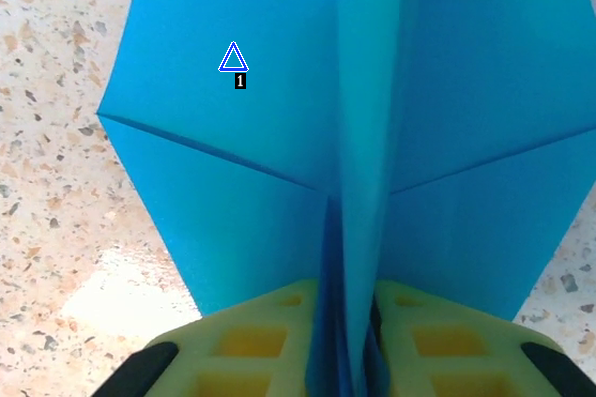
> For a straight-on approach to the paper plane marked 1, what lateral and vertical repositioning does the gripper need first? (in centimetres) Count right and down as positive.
[-2.3, -5.1]
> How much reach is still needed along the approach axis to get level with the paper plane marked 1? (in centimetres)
1.5
